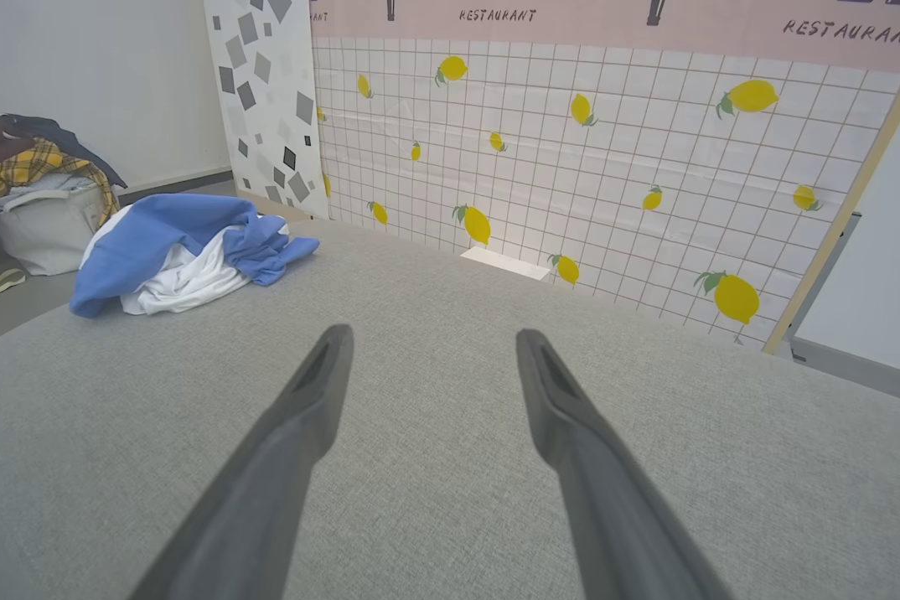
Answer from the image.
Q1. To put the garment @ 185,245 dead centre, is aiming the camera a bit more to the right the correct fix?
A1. No

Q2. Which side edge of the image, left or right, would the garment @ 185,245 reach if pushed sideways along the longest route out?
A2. Right

